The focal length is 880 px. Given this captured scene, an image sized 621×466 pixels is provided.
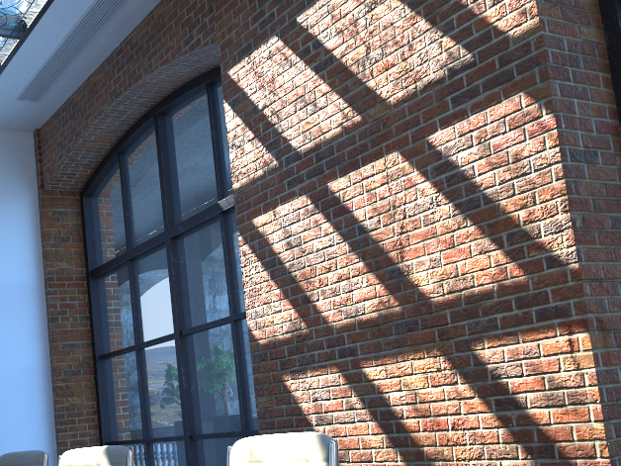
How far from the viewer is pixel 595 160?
3.55 m

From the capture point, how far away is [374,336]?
14.2 feet

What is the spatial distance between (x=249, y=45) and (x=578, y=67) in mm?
2278

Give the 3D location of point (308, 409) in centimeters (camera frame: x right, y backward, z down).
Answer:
(-1, -476, 96)

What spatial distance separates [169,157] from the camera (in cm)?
728

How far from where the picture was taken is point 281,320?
16.4 ft

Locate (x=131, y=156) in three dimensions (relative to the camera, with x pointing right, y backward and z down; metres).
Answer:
(-1.63, -7.91, -0.69)

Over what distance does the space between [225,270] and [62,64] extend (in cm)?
234

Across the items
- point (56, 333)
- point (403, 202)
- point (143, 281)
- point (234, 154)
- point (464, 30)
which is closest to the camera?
point (464, 30)

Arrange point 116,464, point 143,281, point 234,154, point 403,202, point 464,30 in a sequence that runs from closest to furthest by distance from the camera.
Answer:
point 116,464 < point 464,30 < point 403,202 < point 234,154 < point 143,281

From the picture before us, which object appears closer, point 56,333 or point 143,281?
point 143,281

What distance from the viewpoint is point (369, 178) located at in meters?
4.38

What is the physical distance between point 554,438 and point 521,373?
0.95 feet

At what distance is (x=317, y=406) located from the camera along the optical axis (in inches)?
184

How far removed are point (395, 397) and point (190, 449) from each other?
3.08 m

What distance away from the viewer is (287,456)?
2.37 m

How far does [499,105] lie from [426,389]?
4.26 feet

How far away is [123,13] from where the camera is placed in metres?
6.52

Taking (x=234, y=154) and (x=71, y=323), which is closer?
(x=234, y=154)

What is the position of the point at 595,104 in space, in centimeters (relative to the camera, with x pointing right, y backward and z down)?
(114, -363, -51)

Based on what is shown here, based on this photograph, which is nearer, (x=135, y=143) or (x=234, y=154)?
(x=234, y=154)

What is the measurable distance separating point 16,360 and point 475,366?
18.3ft

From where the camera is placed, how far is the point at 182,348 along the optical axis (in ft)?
22.8
